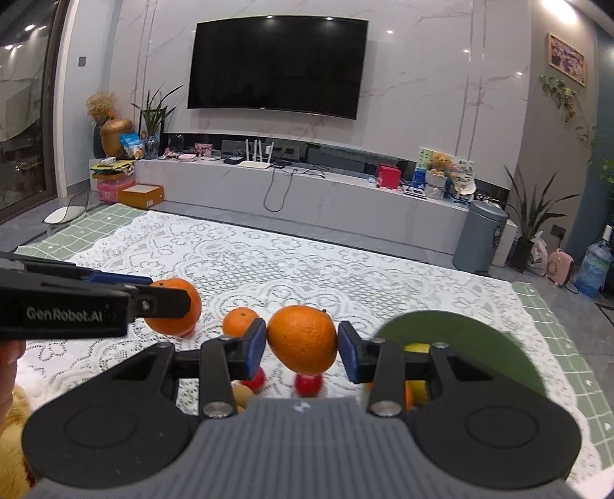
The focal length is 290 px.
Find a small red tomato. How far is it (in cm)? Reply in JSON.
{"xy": [307, 385], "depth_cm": 26.3}
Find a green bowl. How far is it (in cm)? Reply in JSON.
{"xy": [470, 336], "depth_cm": 27.9}
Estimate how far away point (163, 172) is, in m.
1.90
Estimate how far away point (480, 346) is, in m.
0.27
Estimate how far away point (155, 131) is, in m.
1.94
